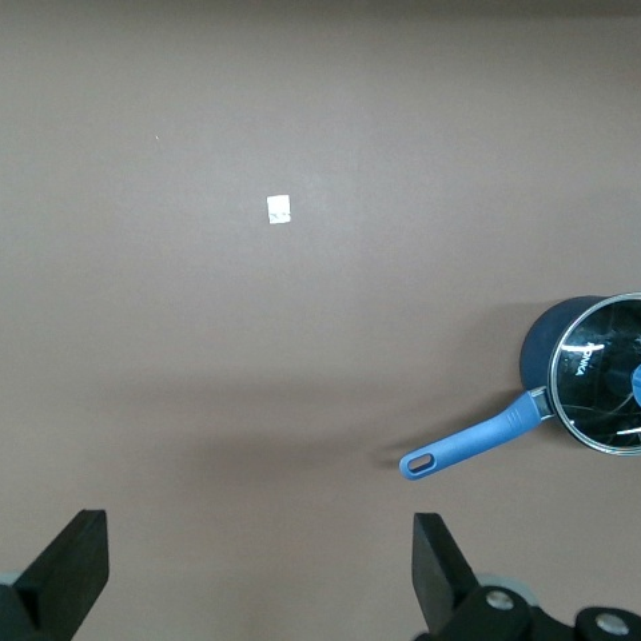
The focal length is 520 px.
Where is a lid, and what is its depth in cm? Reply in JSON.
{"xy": [630, 379], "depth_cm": 49.8}
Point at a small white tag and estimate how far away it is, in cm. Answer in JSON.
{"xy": [278, 203], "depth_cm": 59.6}
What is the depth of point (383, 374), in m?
0.616
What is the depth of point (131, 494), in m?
0.627
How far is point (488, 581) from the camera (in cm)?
63.2
